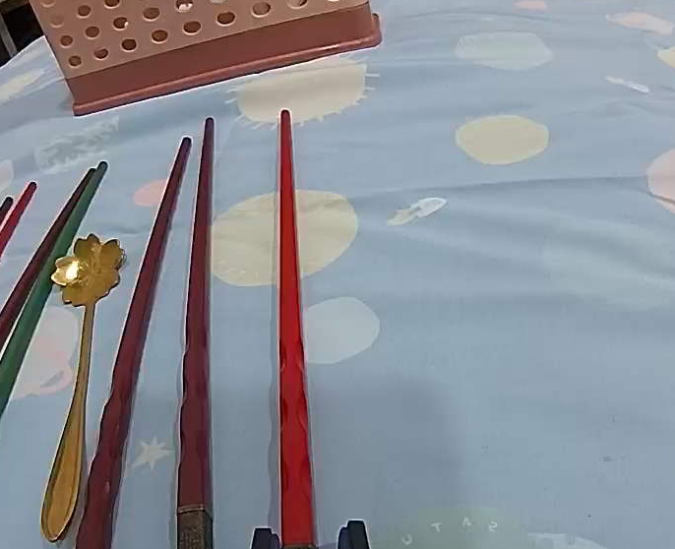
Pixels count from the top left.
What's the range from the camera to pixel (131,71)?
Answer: Looks like 31.7 centimetres.
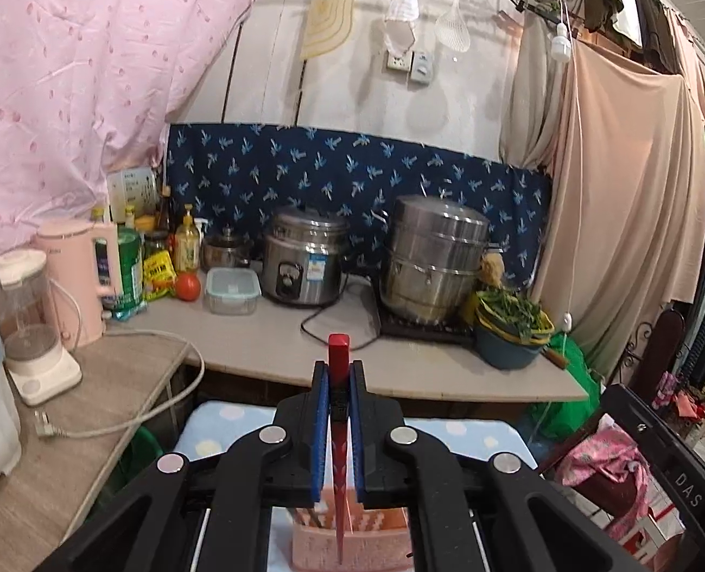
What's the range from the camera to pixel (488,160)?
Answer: Looks like 107.2 centimetres.
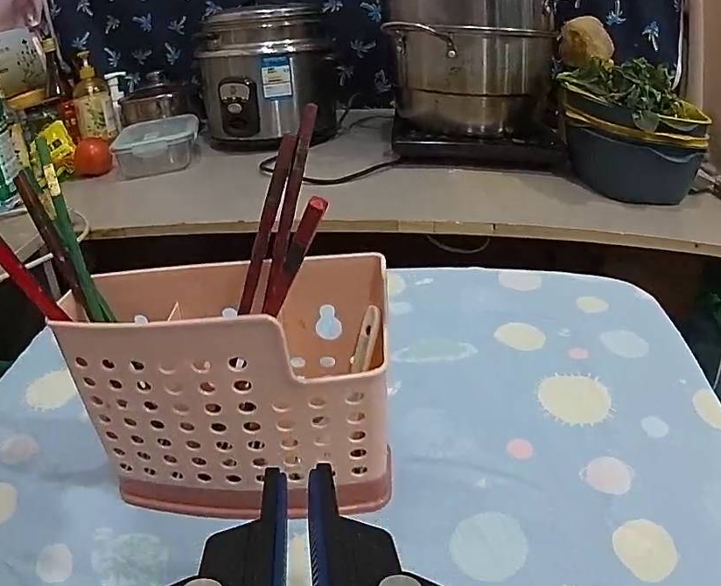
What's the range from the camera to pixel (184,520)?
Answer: Looks like 31.1 centimetres.
